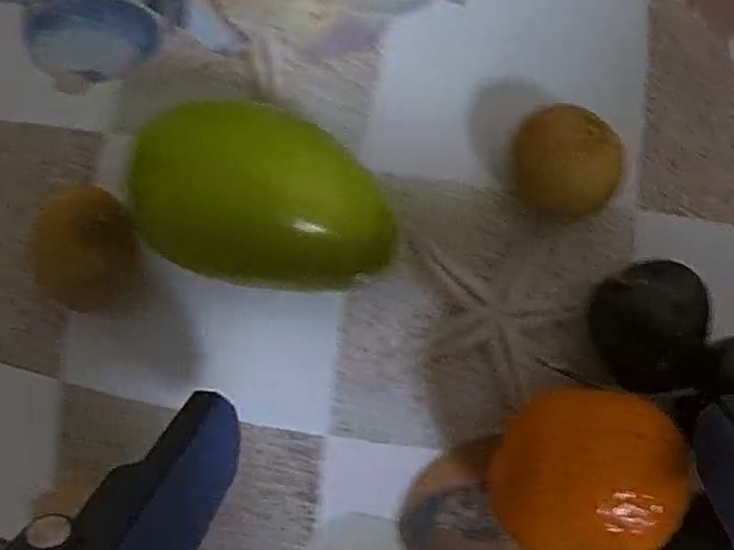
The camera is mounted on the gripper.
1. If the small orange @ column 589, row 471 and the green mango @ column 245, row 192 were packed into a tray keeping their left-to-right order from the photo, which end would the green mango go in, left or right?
Left.
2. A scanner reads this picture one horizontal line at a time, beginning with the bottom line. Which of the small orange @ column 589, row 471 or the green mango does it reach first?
The small orange.
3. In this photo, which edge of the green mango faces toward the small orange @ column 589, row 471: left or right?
Right.
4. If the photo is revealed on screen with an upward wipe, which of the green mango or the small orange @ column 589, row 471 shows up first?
The small orange.
